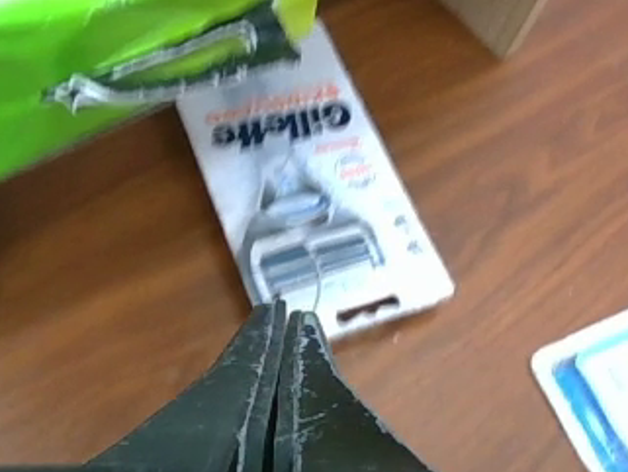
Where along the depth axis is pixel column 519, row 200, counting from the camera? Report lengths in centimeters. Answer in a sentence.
Pixel column 519, row 200 lies at roughly 46.4 centimetres from the camera.
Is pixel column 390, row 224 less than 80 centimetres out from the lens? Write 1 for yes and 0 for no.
1
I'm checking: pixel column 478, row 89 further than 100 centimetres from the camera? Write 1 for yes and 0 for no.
0
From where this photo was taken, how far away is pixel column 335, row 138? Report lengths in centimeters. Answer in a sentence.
In this image, the depth of pixel column 335, row 138 is roughly 43.2 centimetres.
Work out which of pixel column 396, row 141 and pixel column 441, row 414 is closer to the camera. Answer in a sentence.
Between pixel column 396, row 141 and pixel column 441, row 414, the one more in the foreground is pixel column 441, row 414.
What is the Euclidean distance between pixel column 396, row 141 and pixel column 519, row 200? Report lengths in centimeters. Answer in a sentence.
The distance from pixel column 396, row 141 to pixel column 519, row 200 is 8.4 centimetres.
